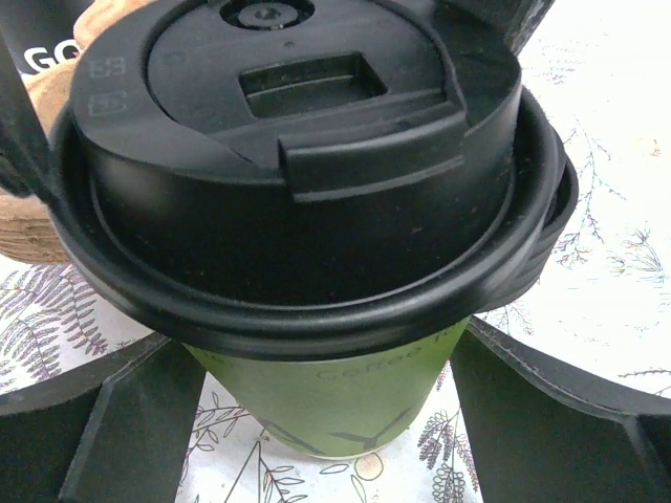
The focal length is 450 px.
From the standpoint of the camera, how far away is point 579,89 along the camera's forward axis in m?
0.277

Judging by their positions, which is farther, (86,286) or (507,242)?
(86,286)

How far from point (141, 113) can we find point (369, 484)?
0.130m

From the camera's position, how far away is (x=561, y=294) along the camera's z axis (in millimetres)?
184

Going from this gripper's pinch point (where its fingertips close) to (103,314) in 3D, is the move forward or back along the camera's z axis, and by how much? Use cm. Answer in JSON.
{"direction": "forward", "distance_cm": 4.6}

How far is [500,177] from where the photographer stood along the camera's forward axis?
7.0 cm

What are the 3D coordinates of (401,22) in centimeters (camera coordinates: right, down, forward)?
(1.1, -3.9, 7.8)

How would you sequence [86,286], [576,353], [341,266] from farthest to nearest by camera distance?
[86,286], [576,353], [341,266]

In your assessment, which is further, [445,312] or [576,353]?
[576,353]

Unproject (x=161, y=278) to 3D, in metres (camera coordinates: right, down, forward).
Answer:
(-0.027, 0.004, 0.069)

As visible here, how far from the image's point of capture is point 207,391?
0.169 metres

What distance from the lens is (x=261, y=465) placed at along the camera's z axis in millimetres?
150

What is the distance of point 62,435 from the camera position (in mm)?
67

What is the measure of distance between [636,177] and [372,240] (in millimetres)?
223

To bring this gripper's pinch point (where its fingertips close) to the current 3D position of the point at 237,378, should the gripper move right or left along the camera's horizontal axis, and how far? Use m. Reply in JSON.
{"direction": "left", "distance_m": 0.018}

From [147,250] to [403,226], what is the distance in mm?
39

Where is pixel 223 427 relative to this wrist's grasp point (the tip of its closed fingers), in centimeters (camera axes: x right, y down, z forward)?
(-3.8, 4.2, 1.1)

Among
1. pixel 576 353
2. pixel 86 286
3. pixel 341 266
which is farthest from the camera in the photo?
pixel 86 286

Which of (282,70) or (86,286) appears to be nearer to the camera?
(282,70)

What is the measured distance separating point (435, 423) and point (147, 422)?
0.098 meters

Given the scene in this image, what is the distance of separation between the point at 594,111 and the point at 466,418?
0.716ft

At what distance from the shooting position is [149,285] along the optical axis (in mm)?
66

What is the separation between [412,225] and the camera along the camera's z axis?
6.2 cm

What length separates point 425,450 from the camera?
15.0cm

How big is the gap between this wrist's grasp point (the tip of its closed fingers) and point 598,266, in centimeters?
12.3

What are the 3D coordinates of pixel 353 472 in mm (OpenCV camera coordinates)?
(6, 73, 147)

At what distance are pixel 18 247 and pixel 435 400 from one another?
155 mm
